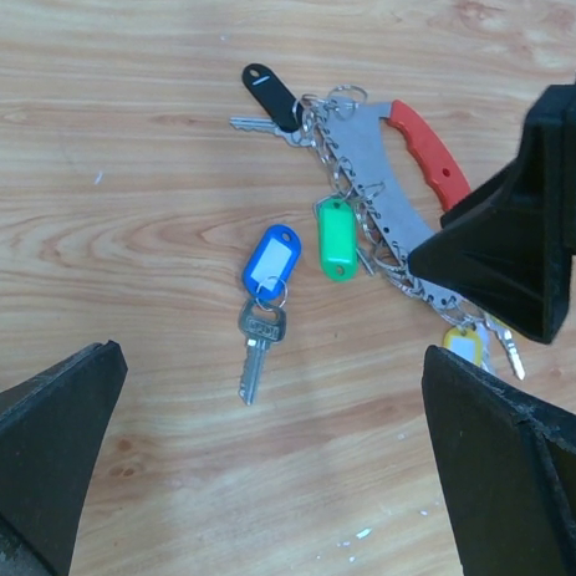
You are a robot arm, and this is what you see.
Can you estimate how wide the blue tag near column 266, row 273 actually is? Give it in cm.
Approx. 2.2 centimetres

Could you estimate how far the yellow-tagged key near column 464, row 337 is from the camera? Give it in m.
Approx. 0.327 metres

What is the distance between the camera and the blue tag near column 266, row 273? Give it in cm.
Approx. 28.0 centimetres

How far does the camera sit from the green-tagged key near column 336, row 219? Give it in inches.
Approx. 12.1 inches

